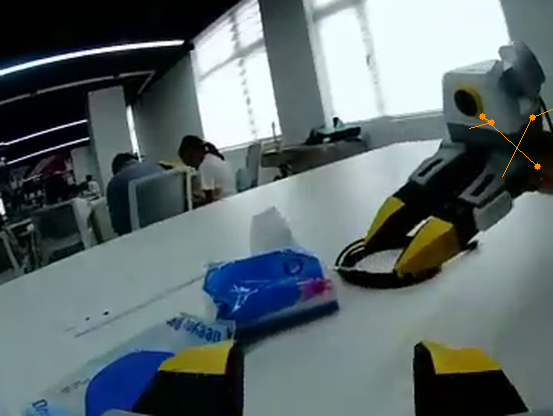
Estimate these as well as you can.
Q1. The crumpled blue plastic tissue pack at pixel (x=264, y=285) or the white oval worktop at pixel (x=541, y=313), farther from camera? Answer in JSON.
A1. {"estimate": "crumpled blue plastic tissue pack"}

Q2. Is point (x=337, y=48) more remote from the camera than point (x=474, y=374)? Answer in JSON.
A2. {"estimate": true}

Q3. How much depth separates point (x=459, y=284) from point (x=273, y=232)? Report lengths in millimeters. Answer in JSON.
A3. {"estimate_mm": 66}

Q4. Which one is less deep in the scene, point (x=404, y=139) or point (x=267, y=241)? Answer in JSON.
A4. {"estimate": "point (x=267, y=241)"}

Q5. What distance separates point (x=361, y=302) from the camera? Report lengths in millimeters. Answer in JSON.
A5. {"estimate_mm": 318}

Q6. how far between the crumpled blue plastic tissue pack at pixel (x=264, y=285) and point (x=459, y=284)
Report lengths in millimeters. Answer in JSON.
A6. {"estimate_mm": 201}

